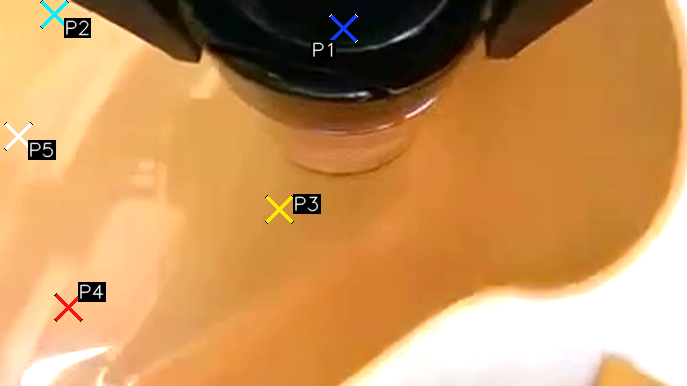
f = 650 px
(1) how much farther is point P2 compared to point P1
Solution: Relative to the camera, point P2 is deeper than point P1 by 5.2 inches.
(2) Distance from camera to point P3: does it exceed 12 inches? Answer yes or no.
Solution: No.
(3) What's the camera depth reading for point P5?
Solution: From the viewpoint of this photo, point P5 is 8.3 inches away.
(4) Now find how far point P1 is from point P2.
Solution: Taking depth into account, point P2 and point P1 are 6.5 inches apart.
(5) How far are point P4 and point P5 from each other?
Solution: The real-world distance between point P4 and point P5 is approximately 2.2 inches.
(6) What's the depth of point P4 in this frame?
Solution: The photo places point P4 at a depth of 8.2 inches.
